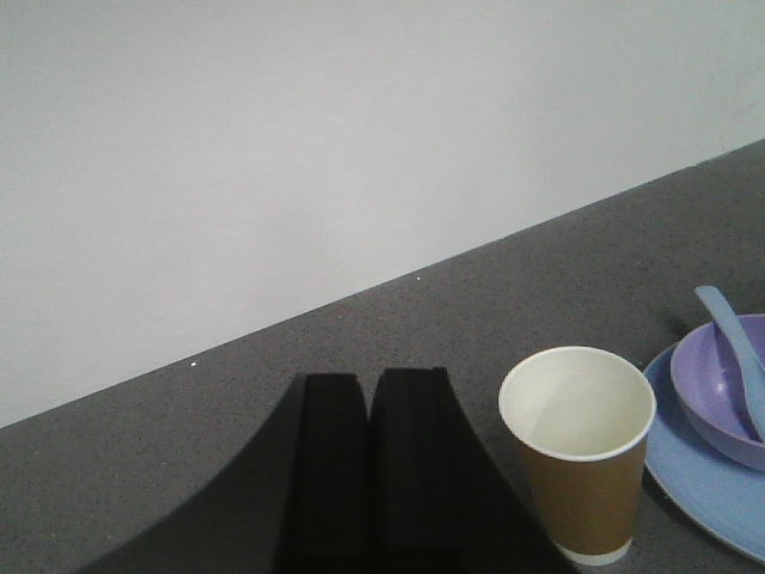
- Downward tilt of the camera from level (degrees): 34
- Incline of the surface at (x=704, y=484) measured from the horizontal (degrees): 15
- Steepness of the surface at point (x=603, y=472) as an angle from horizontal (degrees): 82
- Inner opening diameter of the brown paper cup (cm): 8.0
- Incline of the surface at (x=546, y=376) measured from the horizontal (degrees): 79
